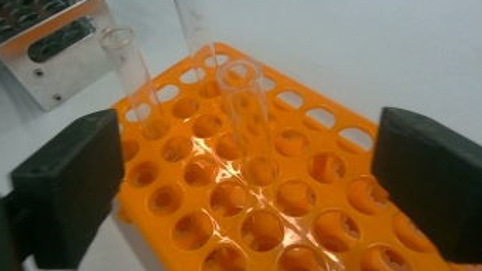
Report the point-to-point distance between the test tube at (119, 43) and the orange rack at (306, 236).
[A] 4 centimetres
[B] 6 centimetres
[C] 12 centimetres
[C] 12 centimetres
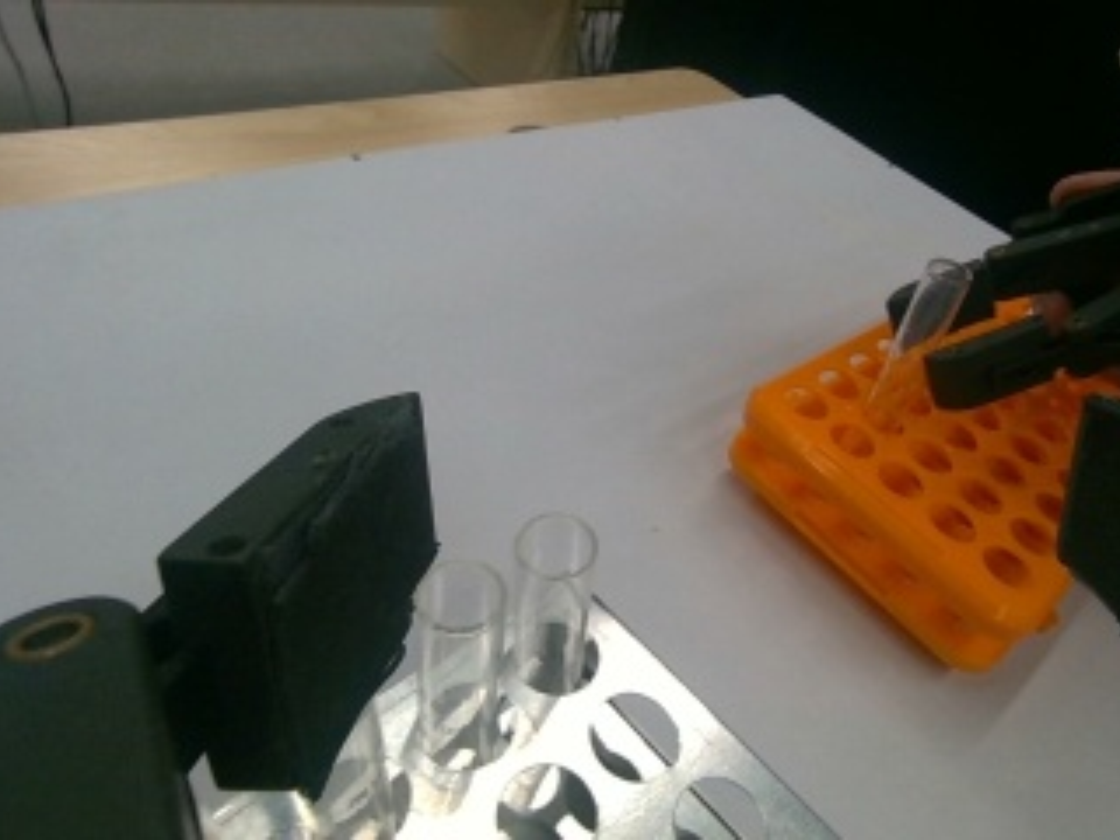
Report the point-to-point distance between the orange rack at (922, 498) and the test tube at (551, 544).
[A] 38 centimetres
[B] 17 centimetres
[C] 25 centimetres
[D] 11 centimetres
[B] 17 centimetres
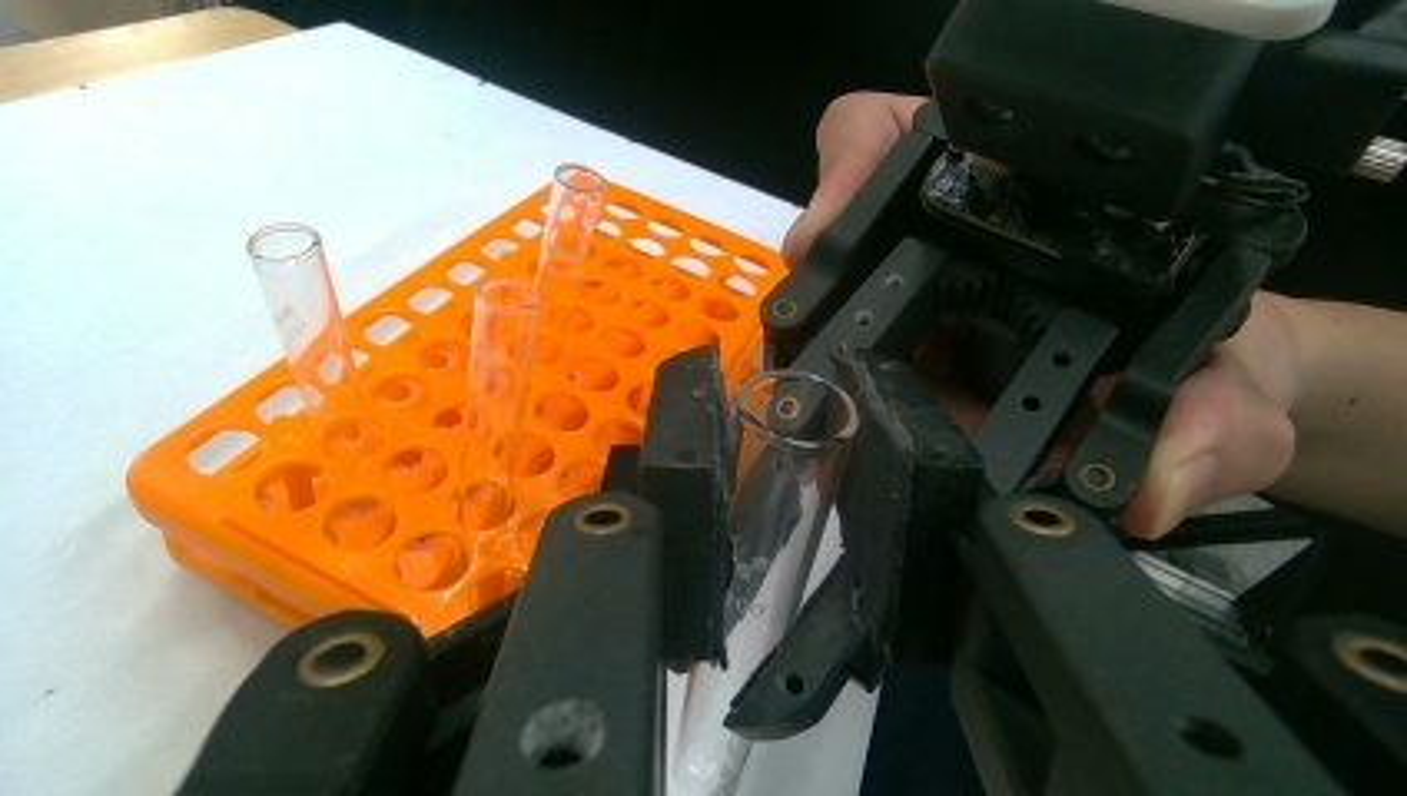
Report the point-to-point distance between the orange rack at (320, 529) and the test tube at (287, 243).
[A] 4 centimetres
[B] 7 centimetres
[B] 7 centimetres
